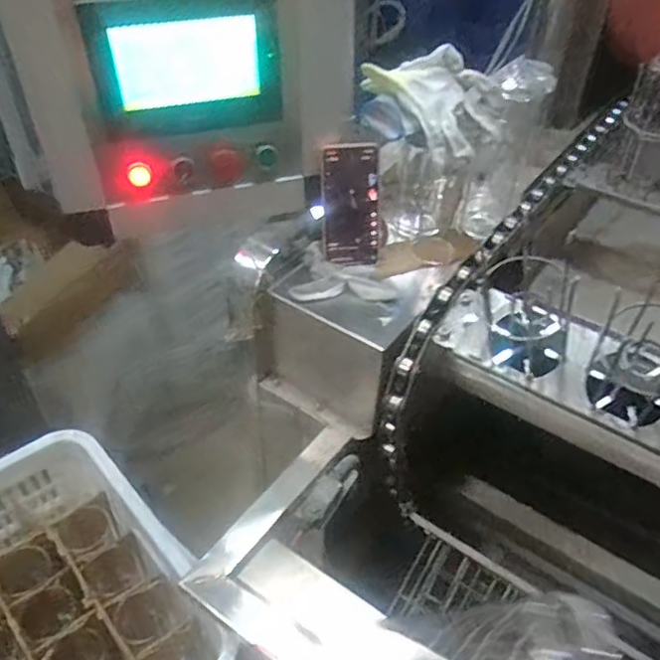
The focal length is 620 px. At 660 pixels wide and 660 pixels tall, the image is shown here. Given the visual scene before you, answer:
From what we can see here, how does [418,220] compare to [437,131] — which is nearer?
[437,131]

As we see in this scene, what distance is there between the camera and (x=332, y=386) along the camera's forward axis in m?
0.857

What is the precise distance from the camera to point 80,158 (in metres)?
0.727

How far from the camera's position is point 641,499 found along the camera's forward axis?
3.815 ft

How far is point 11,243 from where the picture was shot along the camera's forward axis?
190.3 cm

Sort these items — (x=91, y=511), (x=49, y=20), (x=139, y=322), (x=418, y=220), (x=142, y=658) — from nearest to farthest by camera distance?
1. (x=49, y=20)
2. (x=142, y=658)
3. (x=91, y=511)
4. (x=418, y=220)
5. (x=139, y=322)

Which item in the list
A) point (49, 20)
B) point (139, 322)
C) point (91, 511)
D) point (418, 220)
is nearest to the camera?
point (49, 20)

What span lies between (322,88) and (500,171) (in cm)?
37.9

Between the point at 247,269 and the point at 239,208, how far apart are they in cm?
117.8

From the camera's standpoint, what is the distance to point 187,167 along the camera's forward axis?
77.5 centimetres

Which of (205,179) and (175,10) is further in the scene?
(205,179)

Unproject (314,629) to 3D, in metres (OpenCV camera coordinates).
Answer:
(-0.017, 0.329, 0.681)

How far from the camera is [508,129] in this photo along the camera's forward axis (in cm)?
105.1

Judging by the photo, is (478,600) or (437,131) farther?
(478,600)

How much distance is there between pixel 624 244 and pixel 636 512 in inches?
20.28

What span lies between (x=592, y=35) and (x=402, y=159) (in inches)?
19.14

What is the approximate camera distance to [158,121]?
0.734 m

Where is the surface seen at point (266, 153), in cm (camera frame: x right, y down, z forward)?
(-8.0, -22.4, 79.1)

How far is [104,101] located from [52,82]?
0.056m

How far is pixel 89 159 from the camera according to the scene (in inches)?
28.83

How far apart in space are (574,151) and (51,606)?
1.061m

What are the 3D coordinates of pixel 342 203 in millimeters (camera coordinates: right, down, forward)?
(16, -168, 824)

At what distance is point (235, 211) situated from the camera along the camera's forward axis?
1.942 m
